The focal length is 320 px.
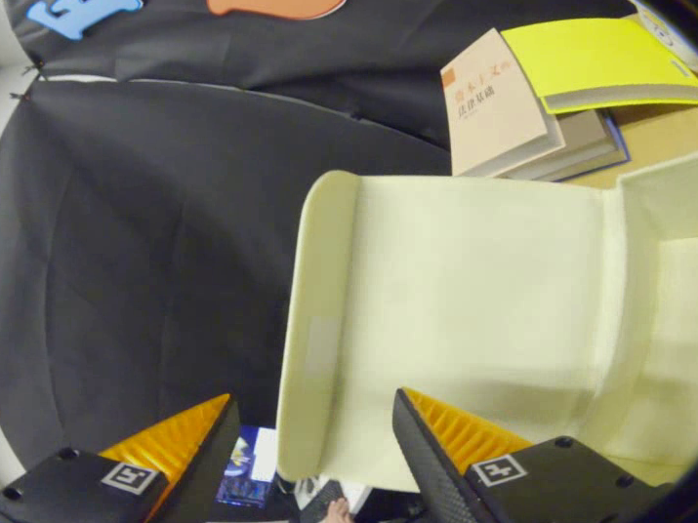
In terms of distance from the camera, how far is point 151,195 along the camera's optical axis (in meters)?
0.671

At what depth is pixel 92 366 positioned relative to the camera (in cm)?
61.0

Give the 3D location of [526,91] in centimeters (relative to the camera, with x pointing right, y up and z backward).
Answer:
(22.4, 23.6, -27.9)

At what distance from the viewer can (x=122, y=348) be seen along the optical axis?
0.650 meters

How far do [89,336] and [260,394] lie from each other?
52.6cm

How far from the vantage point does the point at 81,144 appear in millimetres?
577

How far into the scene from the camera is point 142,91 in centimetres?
61.2

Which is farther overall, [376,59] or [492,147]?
[376,59]

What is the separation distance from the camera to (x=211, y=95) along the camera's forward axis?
66.9cm

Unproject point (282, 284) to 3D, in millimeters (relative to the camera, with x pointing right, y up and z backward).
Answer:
(-165, -66, -774)

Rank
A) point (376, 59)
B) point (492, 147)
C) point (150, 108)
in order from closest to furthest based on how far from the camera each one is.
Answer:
point (492, 147)
point (376, 59)
point (150, 108)

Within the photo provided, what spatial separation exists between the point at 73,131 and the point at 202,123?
43.0 cm

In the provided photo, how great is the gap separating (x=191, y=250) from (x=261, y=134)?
0.382 metres

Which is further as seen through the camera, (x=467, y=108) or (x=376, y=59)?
(x=376, y=59)

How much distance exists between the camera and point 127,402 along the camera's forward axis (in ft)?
2.111

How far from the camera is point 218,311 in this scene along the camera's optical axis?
2.425ft

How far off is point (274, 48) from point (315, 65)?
0.106 meters
